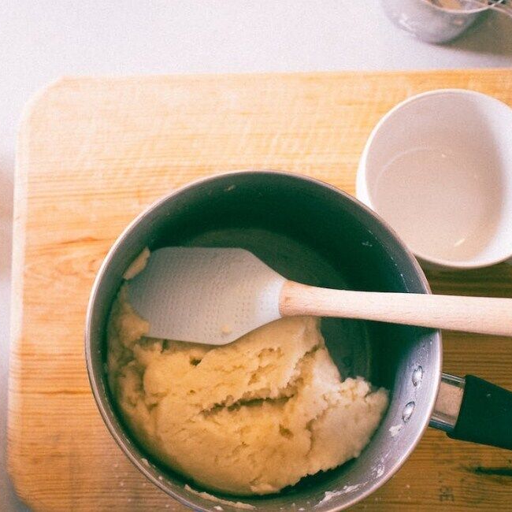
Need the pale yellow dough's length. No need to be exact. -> 6 inches or so.
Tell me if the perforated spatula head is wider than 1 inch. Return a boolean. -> true
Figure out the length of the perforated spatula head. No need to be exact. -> That's around 3 inches.
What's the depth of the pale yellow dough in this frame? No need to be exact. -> Roughly 17 inches.
